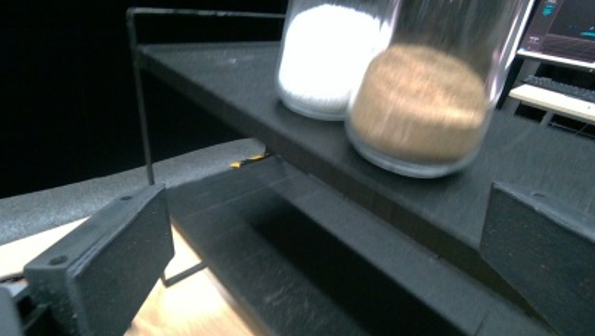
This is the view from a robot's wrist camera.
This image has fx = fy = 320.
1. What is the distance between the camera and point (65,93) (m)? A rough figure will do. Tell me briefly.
From where the picture was taken, point (65,93) is about 0.99 metres away.
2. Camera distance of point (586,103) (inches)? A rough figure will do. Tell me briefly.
From the viewpoint of this photo, point (586,103) is 52 inches away.
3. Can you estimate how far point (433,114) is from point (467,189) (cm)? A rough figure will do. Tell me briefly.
The real-world distance between point (467,189) and point (433,114) is approximately 4 centimetres.
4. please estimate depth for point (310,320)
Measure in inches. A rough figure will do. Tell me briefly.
The estimated depth of point (310,320) from the camera is 9 inches.
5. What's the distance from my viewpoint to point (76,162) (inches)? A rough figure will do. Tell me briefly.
Point (76,162) is at a depth of 44 inches.
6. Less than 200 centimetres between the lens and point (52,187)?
yes
